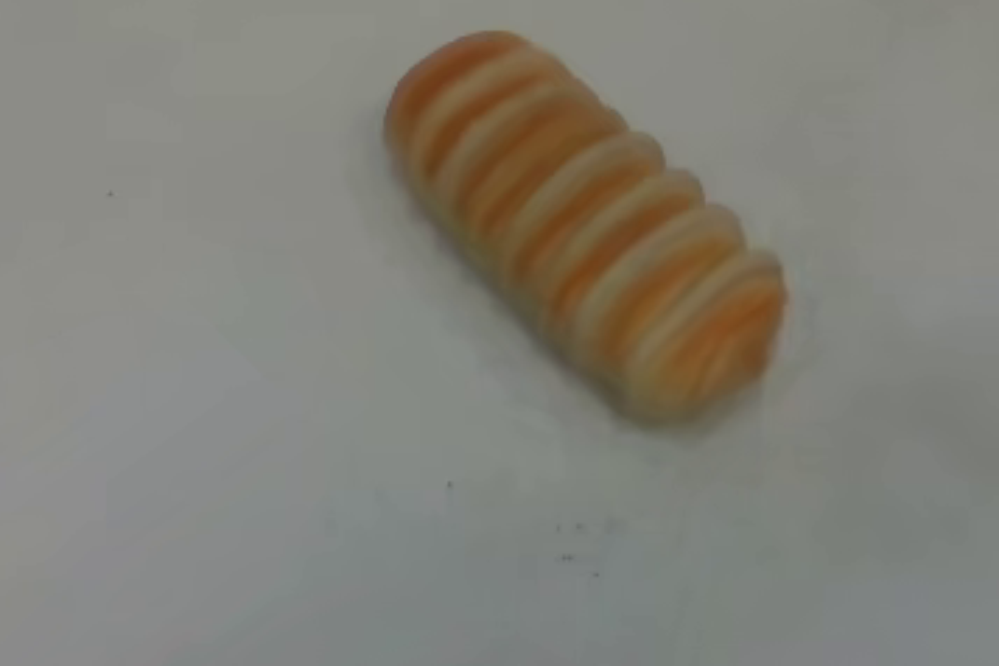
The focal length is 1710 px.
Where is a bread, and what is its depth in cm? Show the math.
Pixel: (583, 222)
Endpoints: (422, 62), (746, 387)
Size in the image = sqrt((746 - 422)^2 + (387 - 62)^2) = 459 px
Real size: about 13.0 cm
Depth = focal length * real size / size in the image = 1710 * 13.0 / 459 = 48.4 cm
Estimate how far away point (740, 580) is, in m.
0.441
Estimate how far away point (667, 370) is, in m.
0.452
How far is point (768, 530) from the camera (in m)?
0.450
